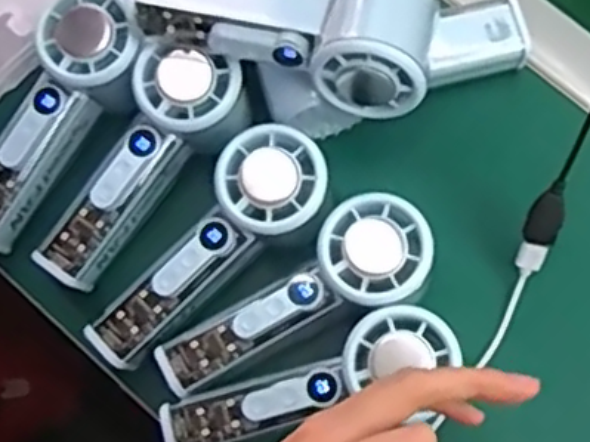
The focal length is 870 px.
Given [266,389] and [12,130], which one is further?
[12,130]

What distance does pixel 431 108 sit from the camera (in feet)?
1.696

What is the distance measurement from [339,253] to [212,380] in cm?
9.4

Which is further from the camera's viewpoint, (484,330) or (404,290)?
(484,330)

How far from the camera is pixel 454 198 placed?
1.642 ft

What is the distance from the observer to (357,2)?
17.12 inches

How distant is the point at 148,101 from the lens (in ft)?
1.549

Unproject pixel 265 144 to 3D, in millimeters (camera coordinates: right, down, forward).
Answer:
(-15, -39, 454)

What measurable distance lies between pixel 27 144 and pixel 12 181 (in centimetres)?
2.2

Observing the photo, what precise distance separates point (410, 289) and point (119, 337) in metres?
0.154

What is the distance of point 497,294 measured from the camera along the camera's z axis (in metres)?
0.478

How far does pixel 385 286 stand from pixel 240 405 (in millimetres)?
95

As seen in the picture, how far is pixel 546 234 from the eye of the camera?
0.459 meters

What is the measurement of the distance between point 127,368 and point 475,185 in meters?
0.220

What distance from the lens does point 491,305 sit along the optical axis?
1.564 ft

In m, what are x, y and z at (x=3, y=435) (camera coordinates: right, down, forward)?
(-0.373, 0.276, 1.134)

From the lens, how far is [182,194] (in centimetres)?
51.0

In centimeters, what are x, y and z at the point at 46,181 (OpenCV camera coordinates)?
(-13.8, -2.2, 49.8)

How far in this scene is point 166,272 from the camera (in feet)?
1.499

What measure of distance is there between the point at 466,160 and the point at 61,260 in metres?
0.235
